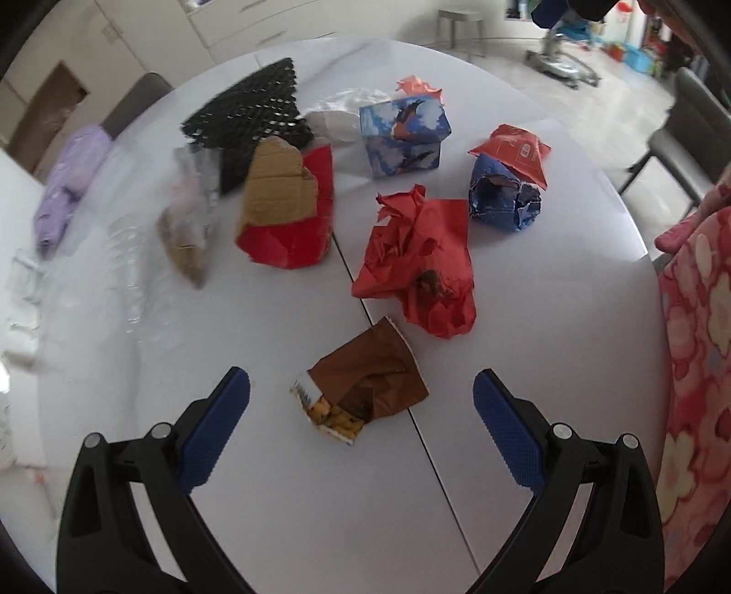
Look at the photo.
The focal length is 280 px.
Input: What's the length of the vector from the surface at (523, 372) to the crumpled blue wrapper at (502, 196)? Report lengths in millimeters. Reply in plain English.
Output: About 104 mm.
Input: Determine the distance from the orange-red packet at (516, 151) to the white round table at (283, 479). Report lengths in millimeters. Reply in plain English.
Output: roughly 251 mm
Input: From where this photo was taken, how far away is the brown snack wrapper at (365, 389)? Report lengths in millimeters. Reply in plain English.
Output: 133 mm, roughly.
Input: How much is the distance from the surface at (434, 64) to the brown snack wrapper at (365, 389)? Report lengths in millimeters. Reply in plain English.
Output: Roughly 349 mm.
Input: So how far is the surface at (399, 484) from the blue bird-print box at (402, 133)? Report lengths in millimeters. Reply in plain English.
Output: 195 mm or so.
